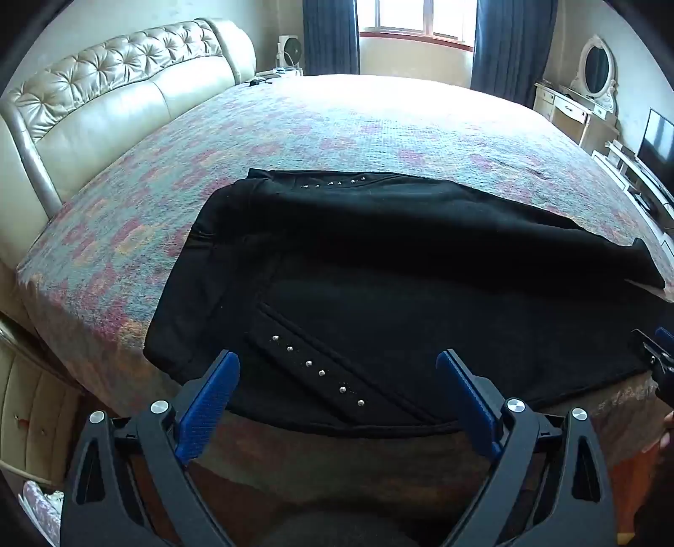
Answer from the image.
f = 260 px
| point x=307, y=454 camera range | 151mm |
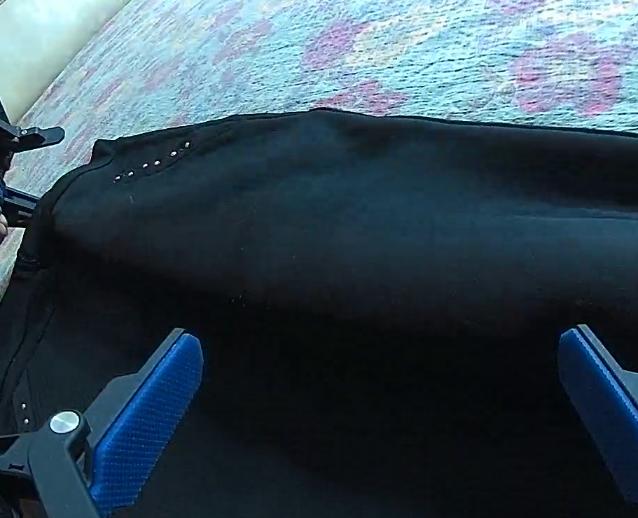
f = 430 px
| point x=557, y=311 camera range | 119mm |
